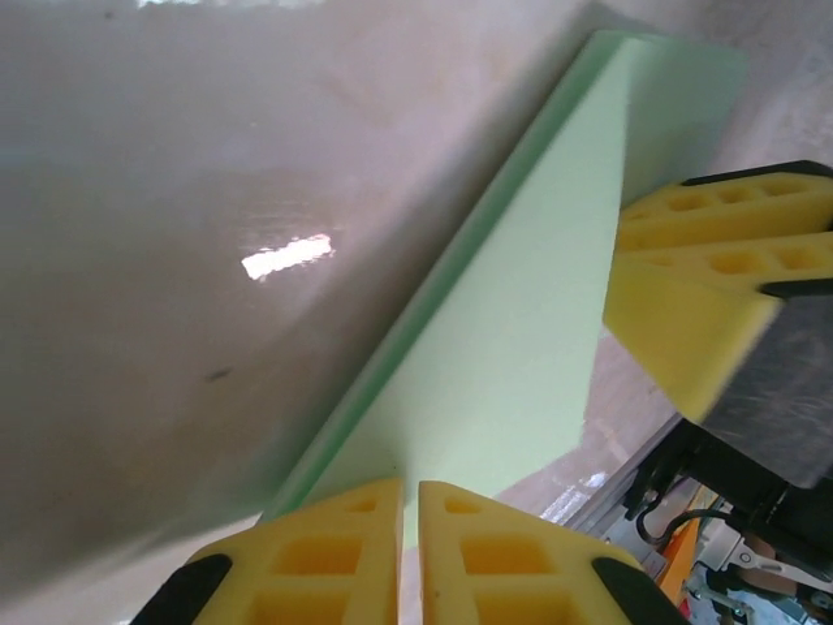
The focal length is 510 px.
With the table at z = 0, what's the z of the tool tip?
2.4 cm.
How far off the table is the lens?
6.4 cm.
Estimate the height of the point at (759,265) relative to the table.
4.5 cm.
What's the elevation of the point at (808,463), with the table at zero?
7.0 cm.
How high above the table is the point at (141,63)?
0.0 cm.
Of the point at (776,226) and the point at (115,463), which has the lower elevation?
The point at (115,463).
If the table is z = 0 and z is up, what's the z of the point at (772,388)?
5.8 cm.
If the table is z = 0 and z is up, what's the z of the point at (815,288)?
5.5 cm.
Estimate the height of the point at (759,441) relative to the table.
6.1 cm.
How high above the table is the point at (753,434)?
5.9 cm.
